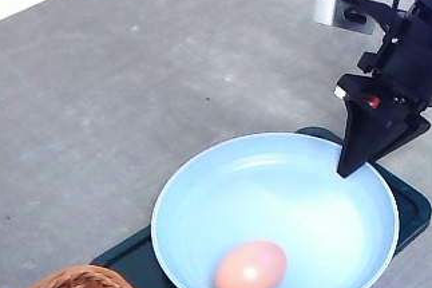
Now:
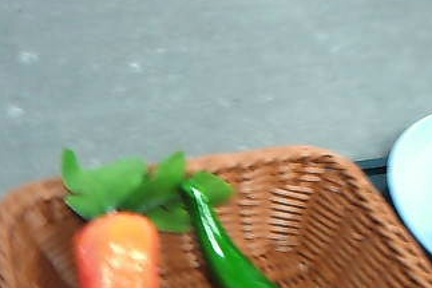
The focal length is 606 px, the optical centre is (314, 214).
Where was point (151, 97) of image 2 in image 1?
out of view
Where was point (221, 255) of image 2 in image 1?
out of view
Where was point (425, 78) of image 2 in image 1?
[175, 120]
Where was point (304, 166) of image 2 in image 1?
out of view
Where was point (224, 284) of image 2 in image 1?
out of view
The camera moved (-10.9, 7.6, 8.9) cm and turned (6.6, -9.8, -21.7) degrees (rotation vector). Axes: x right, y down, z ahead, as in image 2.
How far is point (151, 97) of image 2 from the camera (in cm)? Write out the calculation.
In image 1: out of view, so can't triangulate
Depth ~ 47.8 cm
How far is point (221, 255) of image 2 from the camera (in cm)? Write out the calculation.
In image 1: out of view, so can't triangulate
Depth ~ 31.6 cm
